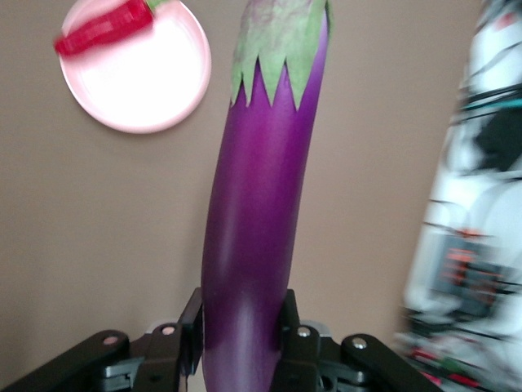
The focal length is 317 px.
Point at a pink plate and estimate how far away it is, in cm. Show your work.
Location: (144, 94)
Opposite edges: (84, 108), (208, 43)
Size in the image = √((208 - 84)² + (108 - 43)²) = 140 px
Physical size ≈ 19.3 cm
Distance from the camera = focal length · physical size / size in the image = 317 · 19.3 / 140 = 43.7 cm
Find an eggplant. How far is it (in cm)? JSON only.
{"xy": [252, 211], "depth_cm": 11.8}
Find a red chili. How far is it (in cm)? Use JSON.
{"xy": [103, 31], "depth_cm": 41.6}
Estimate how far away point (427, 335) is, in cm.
52.9
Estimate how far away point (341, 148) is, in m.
0.506
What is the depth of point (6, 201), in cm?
44.3
